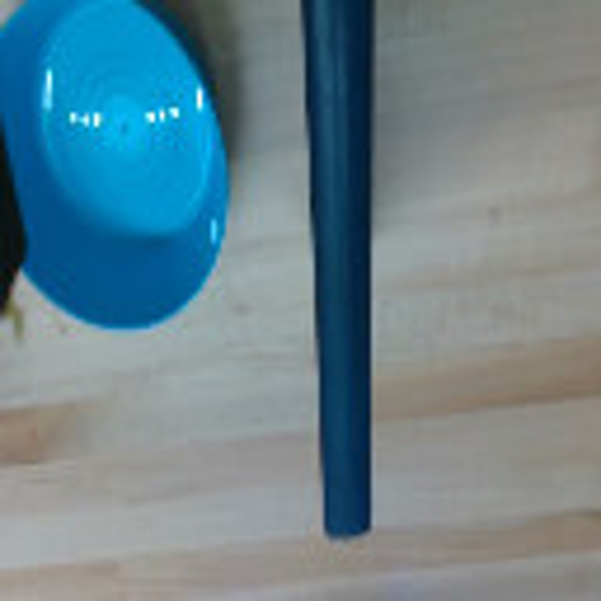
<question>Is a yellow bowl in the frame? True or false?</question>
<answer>false</answer>
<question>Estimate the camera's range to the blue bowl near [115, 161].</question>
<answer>around 314 mm</answer>
